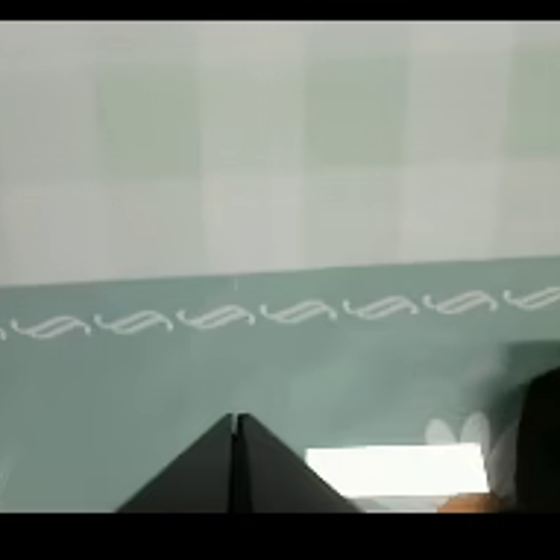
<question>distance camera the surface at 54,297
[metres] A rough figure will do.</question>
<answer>0.29 metres.</answer>
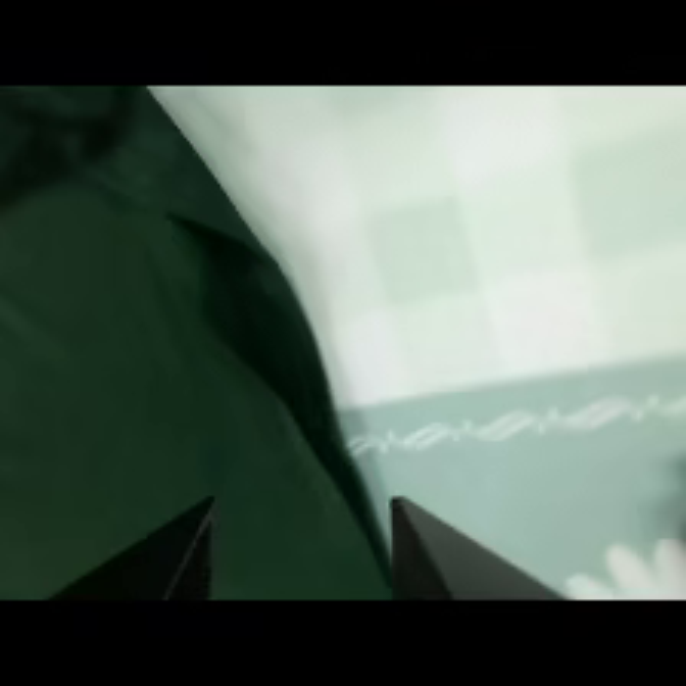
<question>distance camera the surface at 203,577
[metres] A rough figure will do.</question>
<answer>0.18 metres.</answer>
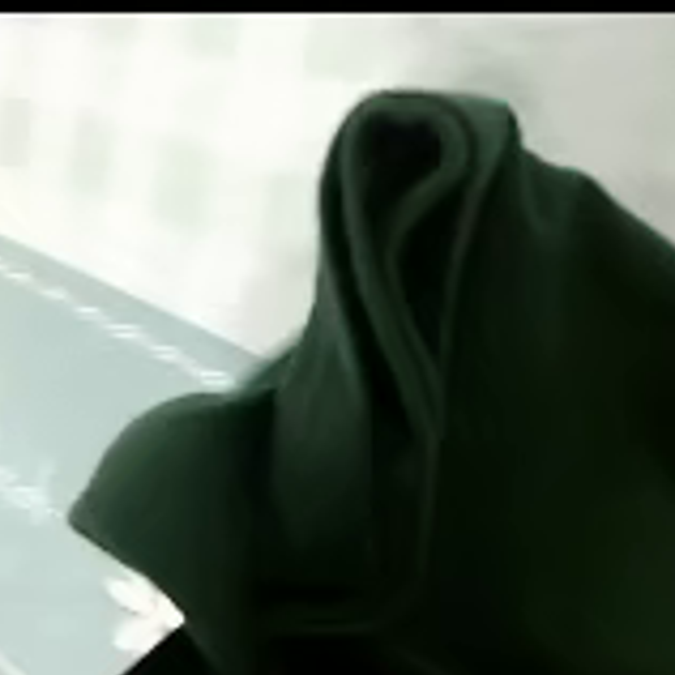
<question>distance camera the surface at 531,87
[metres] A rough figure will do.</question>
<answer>0.35 metres.</answer>
